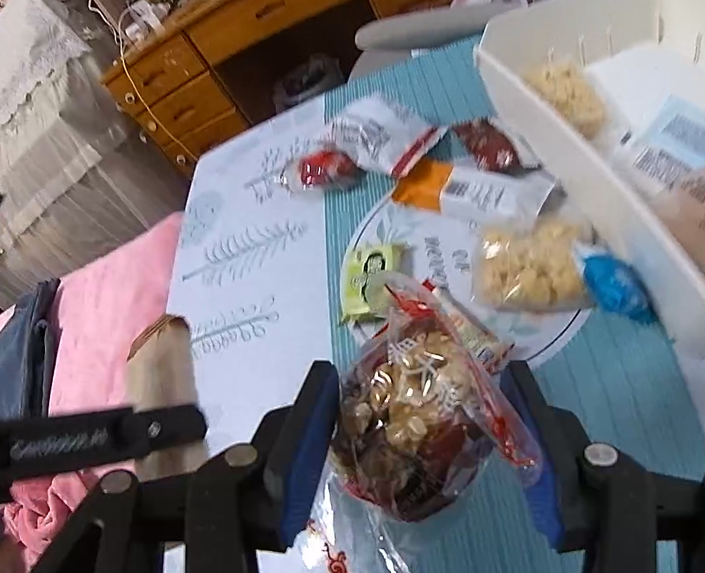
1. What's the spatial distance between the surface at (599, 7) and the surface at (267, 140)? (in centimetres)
42.2 centimetres
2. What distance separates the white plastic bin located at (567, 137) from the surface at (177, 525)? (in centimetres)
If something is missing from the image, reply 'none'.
26.9 centimetres
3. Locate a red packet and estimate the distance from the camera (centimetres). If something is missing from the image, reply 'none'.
(328, 169), 40.0 centimetres
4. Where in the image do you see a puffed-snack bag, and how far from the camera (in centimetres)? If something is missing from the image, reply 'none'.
(531, 269), 26.3 centimetres
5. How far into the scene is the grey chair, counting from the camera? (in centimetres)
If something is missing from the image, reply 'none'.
48.0 centimetres
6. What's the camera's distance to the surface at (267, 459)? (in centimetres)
8.4 centimetres
